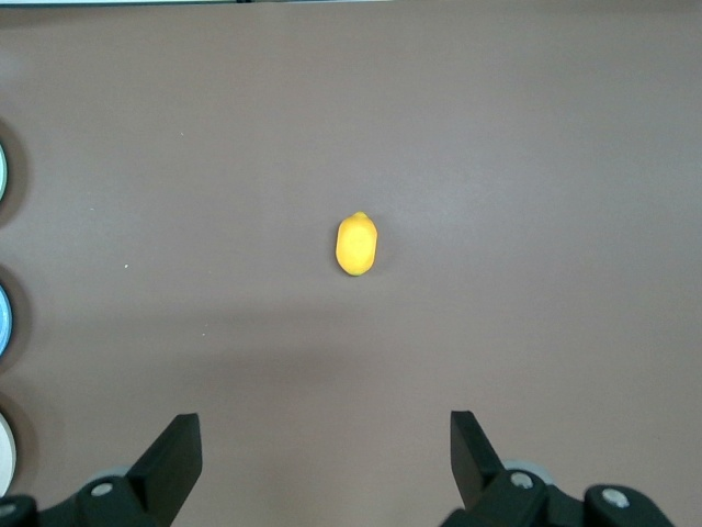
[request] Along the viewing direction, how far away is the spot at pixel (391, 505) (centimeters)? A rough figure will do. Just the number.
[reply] 67
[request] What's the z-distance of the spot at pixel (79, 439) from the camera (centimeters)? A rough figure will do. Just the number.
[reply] 67
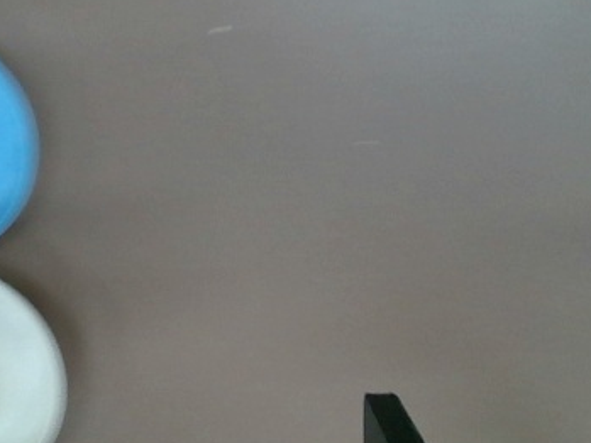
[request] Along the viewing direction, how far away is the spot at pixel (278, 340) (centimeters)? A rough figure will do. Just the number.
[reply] 61
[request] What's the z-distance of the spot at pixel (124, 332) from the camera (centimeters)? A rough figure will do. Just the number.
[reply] 59
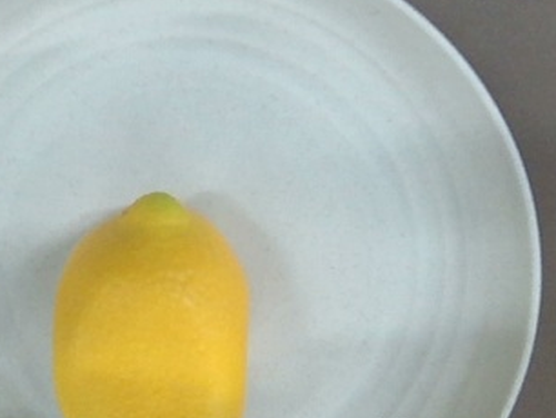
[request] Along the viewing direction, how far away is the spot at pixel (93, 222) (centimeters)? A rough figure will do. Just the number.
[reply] 23
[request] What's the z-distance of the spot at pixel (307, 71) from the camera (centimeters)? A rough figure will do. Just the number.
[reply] 22
